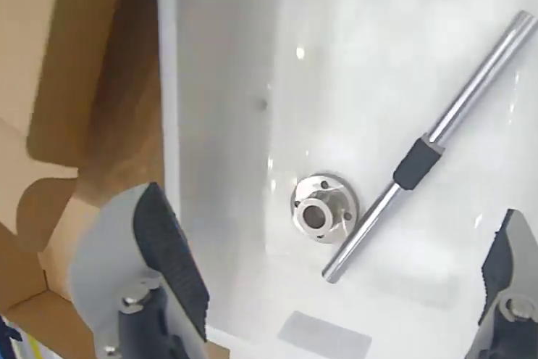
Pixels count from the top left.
Input: Let me check the distance from the round flange near (x=324, y=203) to the long shiny metal rod near (x=524, y=25). Roughly is fine. Answer in a sentence.
Output: The distance of the round flange near (x=324, y=203) from the long shiny metal rod near (x=524, y=25) is about 166 mm.
Input: The round flange near (x=324, y=203) — how wide is it in reality? Roughly is fine. Tell me briefly.
Output: The round flange near (x=324, y=203) has a width of 50 mm.
Input: what is distance of the round flange near (x=324, y=203) to the camera
Roughly is fine. Answer in a sentence.
Output: The round flange near (x=324, y=203) is at a depth of 259 mm.
